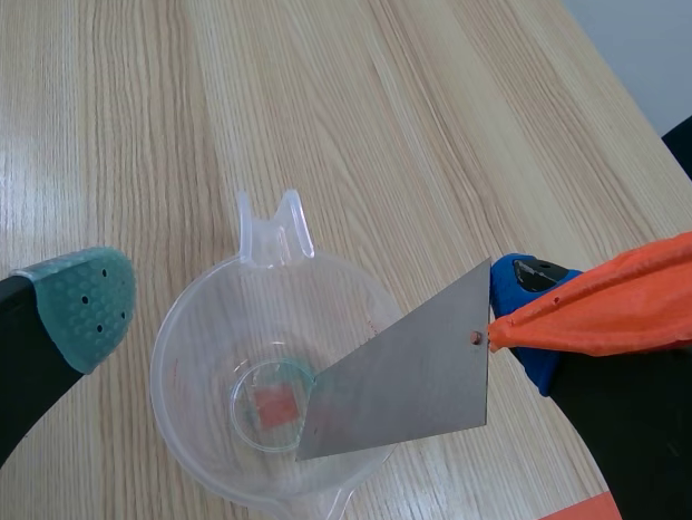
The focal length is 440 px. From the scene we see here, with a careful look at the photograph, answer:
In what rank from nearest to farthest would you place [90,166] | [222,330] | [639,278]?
1. [639,278]
2. [222,330]
3. [90,166]

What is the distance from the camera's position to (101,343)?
0.095 meters

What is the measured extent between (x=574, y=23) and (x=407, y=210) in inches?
13.54

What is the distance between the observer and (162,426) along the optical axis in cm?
14.4

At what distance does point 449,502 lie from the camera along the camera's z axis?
0.757 ft

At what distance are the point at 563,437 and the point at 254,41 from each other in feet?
1.207

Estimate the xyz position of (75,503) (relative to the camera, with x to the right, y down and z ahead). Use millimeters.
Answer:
(-125, 113, 201)

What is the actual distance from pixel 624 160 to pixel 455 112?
0.532 ft

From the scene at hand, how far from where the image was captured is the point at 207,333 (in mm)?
174

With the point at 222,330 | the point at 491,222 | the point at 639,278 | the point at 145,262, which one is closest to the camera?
the point at 639,278

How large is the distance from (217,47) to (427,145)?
18.6 centimetres

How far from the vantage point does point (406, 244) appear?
299 mm

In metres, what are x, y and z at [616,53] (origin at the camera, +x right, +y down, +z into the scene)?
(0.368, -0.281, 0.577)

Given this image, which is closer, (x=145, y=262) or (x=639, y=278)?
(x=639, y=278)

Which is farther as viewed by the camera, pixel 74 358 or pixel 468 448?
pixel 468 448

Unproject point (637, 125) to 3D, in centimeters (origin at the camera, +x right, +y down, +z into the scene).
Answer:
(28.2, -13.0, 41.0)

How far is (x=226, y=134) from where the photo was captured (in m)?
0.311

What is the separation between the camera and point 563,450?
10.03 inches

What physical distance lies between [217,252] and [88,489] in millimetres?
137

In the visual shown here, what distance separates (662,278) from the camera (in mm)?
64

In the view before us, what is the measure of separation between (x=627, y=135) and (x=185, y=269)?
1.328 ft

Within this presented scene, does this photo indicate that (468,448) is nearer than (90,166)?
Yes

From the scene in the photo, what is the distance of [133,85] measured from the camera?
1.033ft
